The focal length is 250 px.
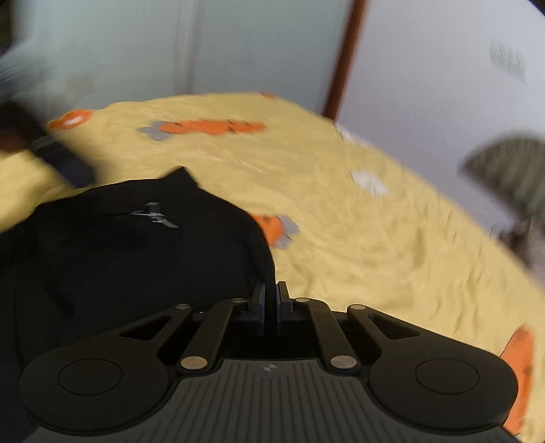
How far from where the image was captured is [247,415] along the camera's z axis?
0.04 metres

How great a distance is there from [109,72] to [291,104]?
0.54 metres

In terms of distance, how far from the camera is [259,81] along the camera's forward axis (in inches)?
36.21

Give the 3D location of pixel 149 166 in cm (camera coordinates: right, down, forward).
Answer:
(-14.2, -7.5, 27.2)

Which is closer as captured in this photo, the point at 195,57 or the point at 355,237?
the point at 355,237

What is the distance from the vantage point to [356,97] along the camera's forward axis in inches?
43.85

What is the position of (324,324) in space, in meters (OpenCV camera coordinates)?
(0.018, 0.030, 0.077)

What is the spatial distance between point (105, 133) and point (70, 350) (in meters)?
0.38

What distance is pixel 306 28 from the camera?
0.85m

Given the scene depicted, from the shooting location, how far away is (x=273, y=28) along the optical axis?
77.2 centimetres

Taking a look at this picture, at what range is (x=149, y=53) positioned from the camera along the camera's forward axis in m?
0.57

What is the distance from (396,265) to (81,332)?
0.851 ft

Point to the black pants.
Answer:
[136, 256]

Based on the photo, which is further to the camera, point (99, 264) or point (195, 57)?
point (195, 57)

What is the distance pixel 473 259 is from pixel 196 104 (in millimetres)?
551

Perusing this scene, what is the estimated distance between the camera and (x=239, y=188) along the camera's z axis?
0.27 meters

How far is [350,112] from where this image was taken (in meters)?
1.17

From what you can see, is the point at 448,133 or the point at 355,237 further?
the point at 448,133
